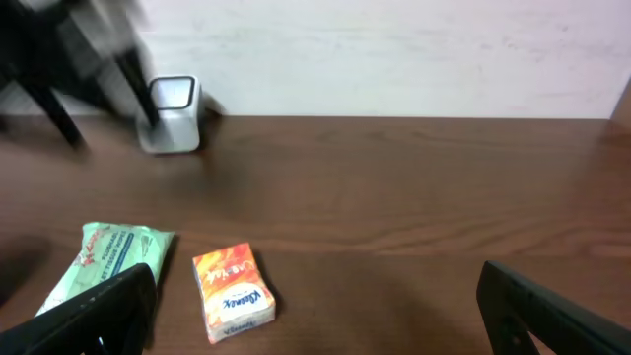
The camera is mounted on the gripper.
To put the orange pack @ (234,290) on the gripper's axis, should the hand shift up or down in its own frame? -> Shift down.
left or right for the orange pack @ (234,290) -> Left!
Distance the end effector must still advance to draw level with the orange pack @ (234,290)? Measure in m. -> Around 0.115 m to go.
